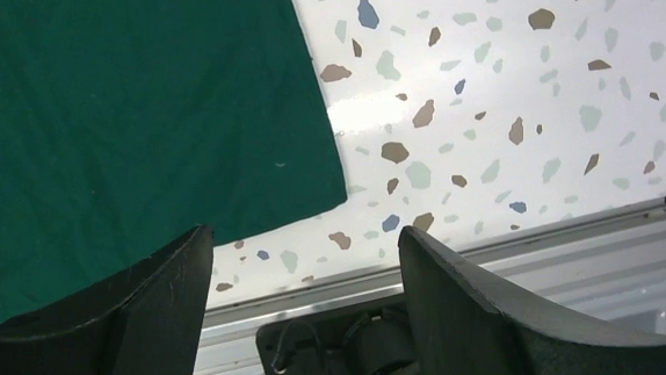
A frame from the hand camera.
Seen from the wrist camera, the green cloth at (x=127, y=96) is offset from the fingertips by 0.12 metres to the left.
Moving straight along its axis, the tool tip reaches the level of the green cloth after 0.16 metres.
